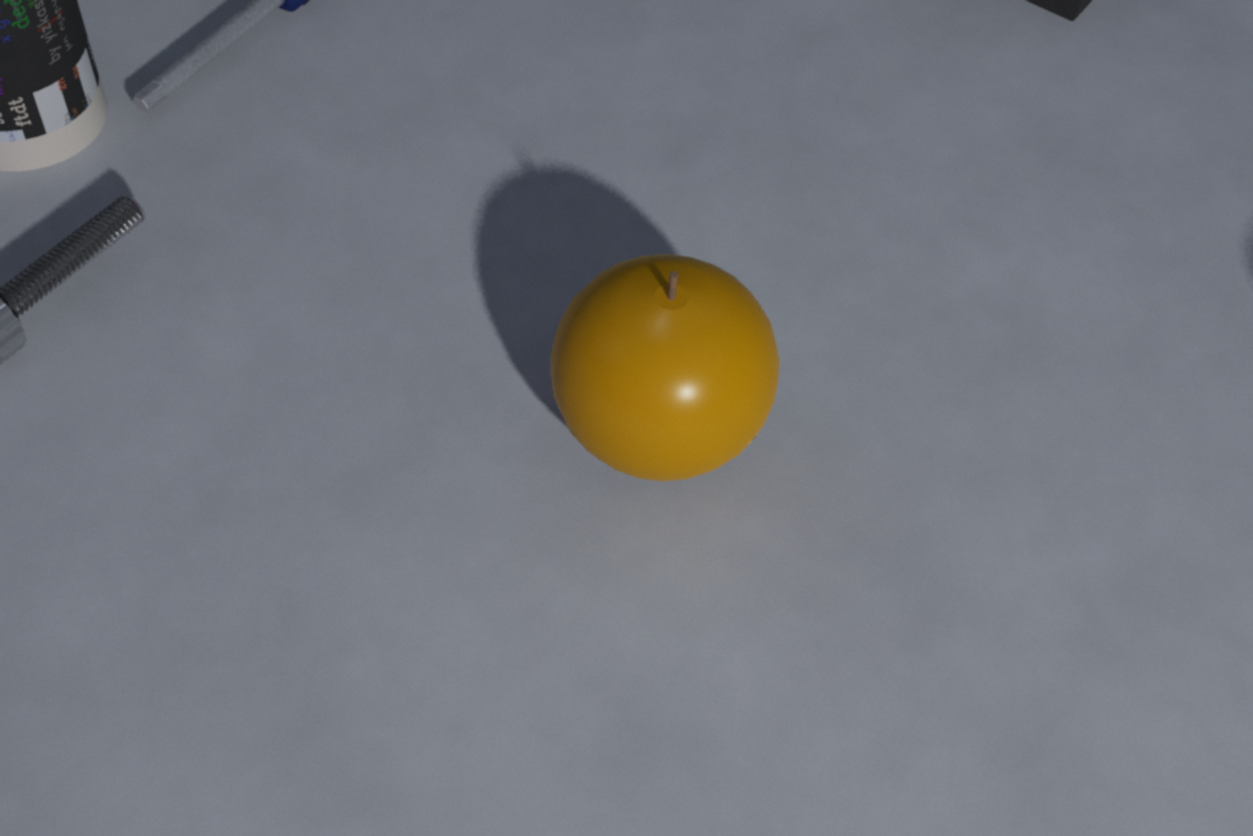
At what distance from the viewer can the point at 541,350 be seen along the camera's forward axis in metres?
0.543

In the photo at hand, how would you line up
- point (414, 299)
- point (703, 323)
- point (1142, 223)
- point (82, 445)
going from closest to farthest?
point (703, 323) < point (82, 445) < point (414, 299) < point (1142, 223)

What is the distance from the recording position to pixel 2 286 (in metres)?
0.526

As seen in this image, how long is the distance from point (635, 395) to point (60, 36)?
262mm

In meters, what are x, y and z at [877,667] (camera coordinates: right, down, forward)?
(0.077, 0.076, 0.473)

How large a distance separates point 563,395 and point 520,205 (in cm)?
12.9

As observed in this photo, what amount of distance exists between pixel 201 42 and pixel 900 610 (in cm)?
35.3

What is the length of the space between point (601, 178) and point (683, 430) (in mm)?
163

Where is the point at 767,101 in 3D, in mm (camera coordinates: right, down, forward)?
(57, -128, 628)

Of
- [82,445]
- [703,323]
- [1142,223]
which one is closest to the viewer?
[703,323]

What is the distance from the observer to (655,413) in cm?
46.5

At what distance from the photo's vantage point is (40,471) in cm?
50.4

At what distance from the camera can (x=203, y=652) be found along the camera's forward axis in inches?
18.36

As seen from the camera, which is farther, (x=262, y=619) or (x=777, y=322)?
(x=777, y=322)

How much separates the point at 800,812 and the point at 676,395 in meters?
0.126

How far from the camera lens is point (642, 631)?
477 millimetres

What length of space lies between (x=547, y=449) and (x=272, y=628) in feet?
0.353

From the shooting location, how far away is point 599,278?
488 millimetres

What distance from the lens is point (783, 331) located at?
1.816 feet

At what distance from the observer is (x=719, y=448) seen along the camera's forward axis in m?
0.478

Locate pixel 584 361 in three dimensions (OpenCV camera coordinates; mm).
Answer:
(-13, -17, 471)

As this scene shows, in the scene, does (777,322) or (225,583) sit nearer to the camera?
(225,583)
